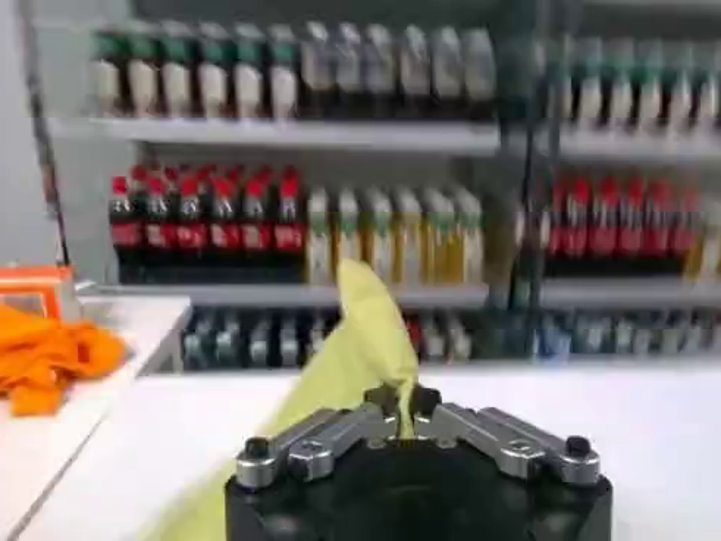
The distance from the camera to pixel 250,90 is 1.04m.
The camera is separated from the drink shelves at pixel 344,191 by 1.24m.
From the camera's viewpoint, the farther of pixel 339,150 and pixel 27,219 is pixel 27,219.
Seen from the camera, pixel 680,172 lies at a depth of 1.46m.
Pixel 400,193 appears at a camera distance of 1.23m.
